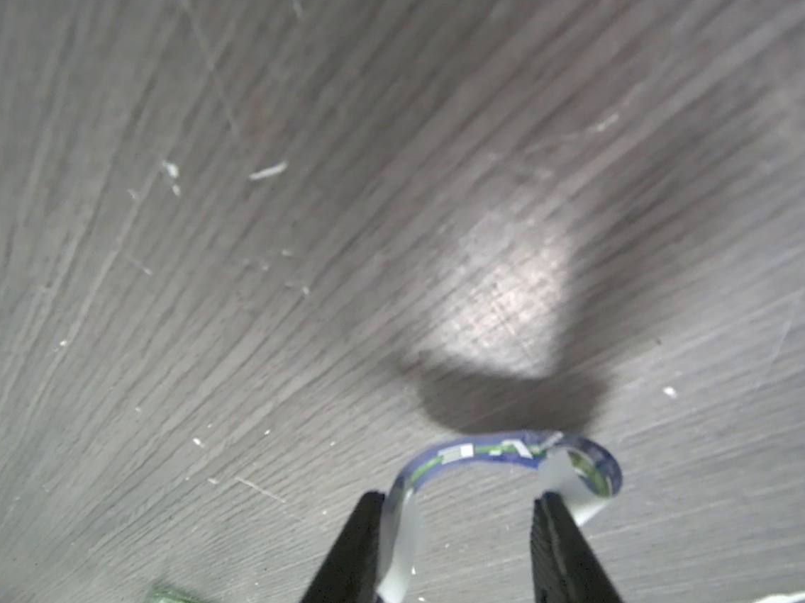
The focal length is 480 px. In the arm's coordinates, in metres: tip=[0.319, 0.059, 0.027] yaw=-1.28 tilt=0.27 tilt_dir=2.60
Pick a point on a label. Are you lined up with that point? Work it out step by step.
Label: at (497, 450)
Where the gripper would land: (486, 455)
Offset right in the picture ≈ 0.002 m
Offset up in the picture ≈ 0.001 m
Picture right, in the arm's axes = (cos(yaw), sin(yaw)) = (cos(-1.28), sin(-1.28)) = (0.287, -0.958)
Picture up, in the arm's axes = (-sin(yaw), cos(yaw)) = (0.958, 0.287)
Move = offset right * picture right + offset up * picture up = 0.002 * (0.287, -0.958) + 0.001 * (0.958, 0.287) = (0.002, -0.002) m
Goal = tip + move = (0.319, 0.059) + (0.002, -0.002) = (0.321, 0.057) m
Length of the move = sqrt(0.002^2 + (-0.002)^2) = 0.003 m
Lined up (within 0.02 m)? 0.003 < 0.02, so yes
